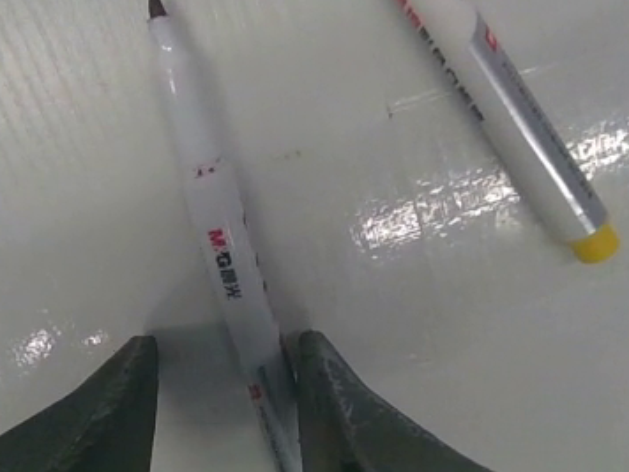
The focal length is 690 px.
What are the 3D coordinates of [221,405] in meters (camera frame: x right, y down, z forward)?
(-0.021, 0.038, 0.154)

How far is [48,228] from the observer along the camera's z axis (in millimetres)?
136

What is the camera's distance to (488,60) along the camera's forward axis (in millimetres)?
124

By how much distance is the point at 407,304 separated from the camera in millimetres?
149

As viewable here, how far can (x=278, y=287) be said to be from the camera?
14.5 centimetres

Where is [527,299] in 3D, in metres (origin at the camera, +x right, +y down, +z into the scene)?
(0.045, 0.014, 0.151)

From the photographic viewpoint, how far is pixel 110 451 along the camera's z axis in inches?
3.83

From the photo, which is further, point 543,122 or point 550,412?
point 550,412

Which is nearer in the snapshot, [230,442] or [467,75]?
[467,75]

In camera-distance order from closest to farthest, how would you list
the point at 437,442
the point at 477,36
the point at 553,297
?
the point at 437,442
the point at 477,36
the point at 553,297

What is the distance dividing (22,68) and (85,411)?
0.218ft

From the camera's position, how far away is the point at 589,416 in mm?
164

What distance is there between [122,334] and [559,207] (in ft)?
0.305

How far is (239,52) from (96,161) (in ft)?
0.115

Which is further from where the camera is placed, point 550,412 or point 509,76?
point 550,412

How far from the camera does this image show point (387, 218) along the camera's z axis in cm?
14.1

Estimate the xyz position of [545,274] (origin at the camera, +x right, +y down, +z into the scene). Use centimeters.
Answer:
(4.9, 0.8, 14.9)

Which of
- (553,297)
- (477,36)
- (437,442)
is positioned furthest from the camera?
(553,297)

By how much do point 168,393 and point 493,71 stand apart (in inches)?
3.75

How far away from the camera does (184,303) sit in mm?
144

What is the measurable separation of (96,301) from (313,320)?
0.152 ft

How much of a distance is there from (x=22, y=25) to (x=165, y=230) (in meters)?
0.047

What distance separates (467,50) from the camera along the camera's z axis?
12.3 centimetres
